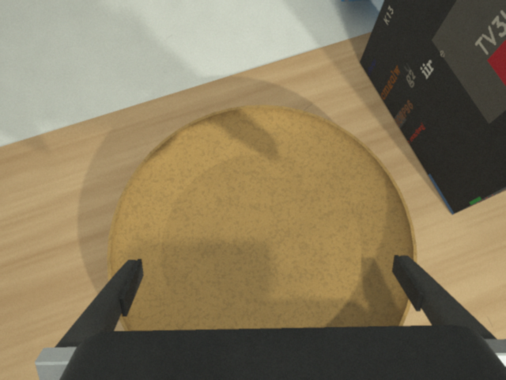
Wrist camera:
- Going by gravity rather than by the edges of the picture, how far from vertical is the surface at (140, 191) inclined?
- 58°
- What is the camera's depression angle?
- 73°
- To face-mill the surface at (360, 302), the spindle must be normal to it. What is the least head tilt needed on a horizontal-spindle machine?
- 75°
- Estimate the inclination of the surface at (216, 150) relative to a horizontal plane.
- 17°
